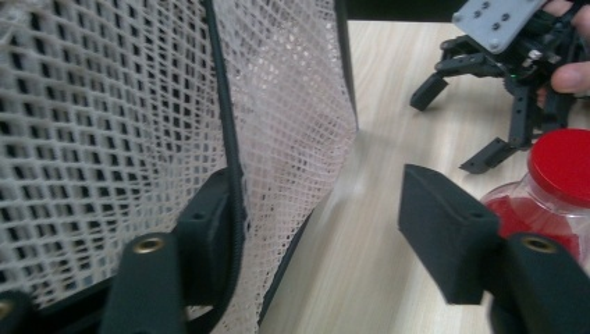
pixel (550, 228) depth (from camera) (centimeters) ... 16
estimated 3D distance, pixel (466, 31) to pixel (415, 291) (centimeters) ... 20
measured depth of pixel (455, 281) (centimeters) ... 8
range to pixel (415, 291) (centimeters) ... 23
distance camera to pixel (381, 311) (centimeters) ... 23
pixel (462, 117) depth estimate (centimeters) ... 32
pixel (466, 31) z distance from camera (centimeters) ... 23
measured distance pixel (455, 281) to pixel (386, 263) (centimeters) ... 18
